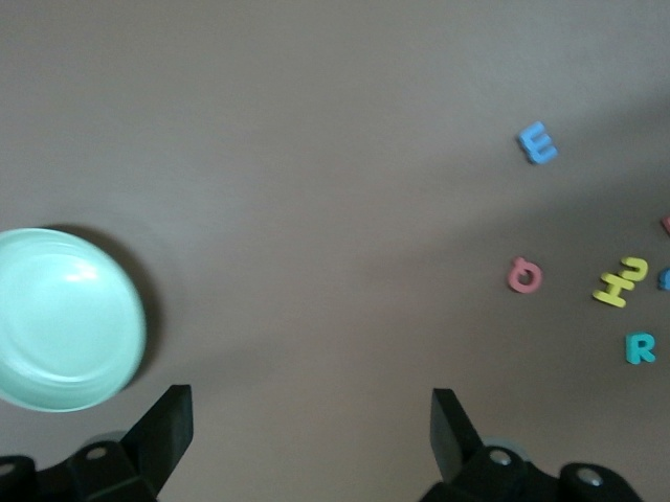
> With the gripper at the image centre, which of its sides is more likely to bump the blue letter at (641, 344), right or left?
Right
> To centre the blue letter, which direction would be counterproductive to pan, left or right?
Left
